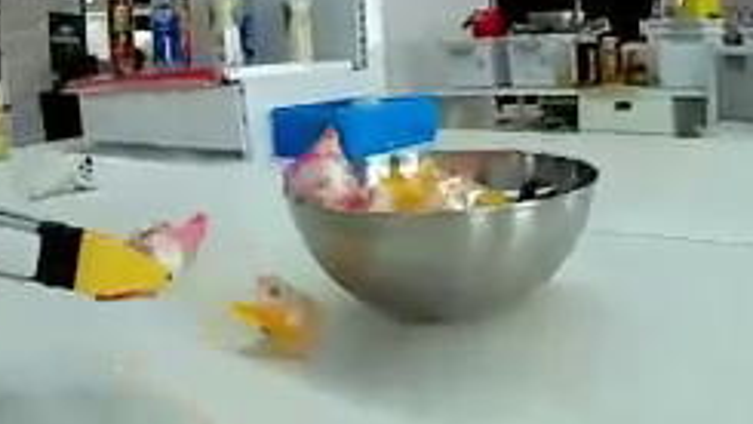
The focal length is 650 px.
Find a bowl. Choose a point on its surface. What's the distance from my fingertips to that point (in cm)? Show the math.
Where the fingertips would meet: pixel (477, 421), depth ≈ 12.8 cm
Bowl: pixel (444, 262), depth ≈ 33.2 cm
Ahead = object depth − fingertip depth = 33.2 − 12.8 = 20.4 cm
Right of the fingertips ≈ 0.0 cm
Down from the fingertips ≈ -0.1 cm
Straight-line distance = √(ahead² + right² + down²) = √(20.4² + 0.0² + (-0.1)²) = 20.4 cm
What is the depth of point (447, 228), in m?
0.32
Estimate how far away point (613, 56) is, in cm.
269.2
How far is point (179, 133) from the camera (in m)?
1.25
